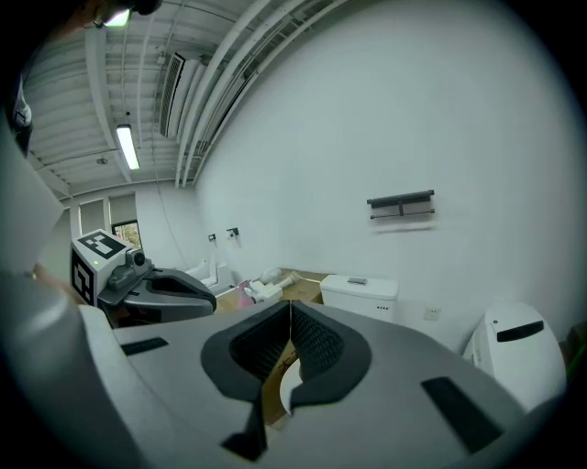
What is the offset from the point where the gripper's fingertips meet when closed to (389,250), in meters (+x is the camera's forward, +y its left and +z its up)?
(0.531, -0.507, -0.029)

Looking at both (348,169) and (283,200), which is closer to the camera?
(348,169)

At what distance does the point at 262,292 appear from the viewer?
75.2 cm

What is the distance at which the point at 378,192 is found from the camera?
62.5 centimetres

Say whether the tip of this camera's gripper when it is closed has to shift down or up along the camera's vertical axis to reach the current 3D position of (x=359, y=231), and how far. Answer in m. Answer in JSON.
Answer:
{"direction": "up", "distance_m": 0.073}

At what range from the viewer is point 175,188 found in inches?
113.82

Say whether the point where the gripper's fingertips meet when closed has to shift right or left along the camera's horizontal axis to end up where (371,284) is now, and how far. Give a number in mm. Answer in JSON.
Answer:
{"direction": "right", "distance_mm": 357}

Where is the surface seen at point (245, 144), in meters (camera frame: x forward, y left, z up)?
(1.308, 0.518, 0.985)

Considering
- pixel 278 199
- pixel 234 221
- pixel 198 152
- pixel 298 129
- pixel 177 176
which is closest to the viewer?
pixel 298 129

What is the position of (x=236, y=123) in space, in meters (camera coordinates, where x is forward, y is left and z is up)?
(1.372, 0.703, 1.382)

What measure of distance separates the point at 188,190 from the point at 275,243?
3468 mm

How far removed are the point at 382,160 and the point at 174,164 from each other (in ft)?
12.010

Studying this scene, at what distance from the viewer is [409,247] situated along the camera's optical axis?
22.28 inches

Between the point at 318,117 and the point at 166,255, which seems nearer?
the point at 318,117

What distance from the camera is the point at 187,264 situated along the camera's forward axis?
3.013 meters

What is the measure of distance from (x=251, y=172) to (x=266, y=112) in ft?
1.961

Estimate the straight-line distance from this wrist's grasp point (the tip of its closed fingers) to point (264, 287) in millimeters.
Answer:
789

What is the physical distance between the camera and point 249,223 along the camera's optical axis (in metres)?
1.502

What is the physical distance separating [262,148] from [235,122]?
814 millimetres

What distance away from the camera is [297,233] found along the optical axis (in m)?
1.048

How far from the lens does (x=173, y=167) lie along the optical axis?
2341 mm

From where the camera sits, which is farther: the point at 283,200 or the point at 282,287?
the point at 283,200

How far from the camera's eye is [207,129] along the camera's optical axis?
1.570m

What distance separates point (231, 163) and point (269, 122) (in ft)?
2.642

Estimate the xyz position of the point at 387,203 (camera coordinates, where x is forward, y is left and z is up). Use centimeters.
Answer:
(59.5, -46.1, 15.2)

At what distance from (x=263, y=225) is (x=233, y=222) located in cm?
70.9

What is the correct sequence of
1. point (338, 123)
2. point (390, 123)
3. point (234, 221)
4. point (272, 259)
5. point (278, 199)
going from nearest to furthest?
point (390, 123)
point (338, 123)
point (278, 199)
point (272, 259)
point (234, 221)
